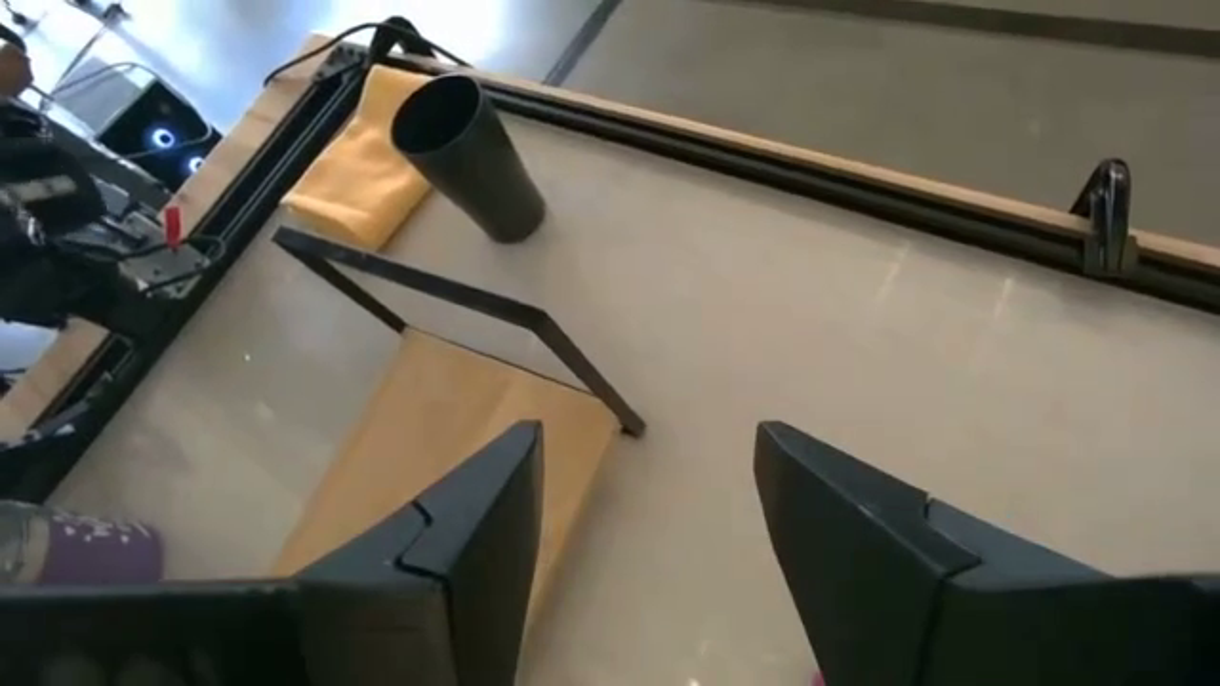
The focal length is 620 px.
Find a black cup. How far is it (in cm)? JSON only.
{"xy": [481, 189], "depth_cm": 47.7}
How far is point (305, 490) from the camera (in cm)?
50.9
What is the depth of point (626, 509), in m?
0.417
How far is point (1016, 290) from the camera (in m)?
0.395
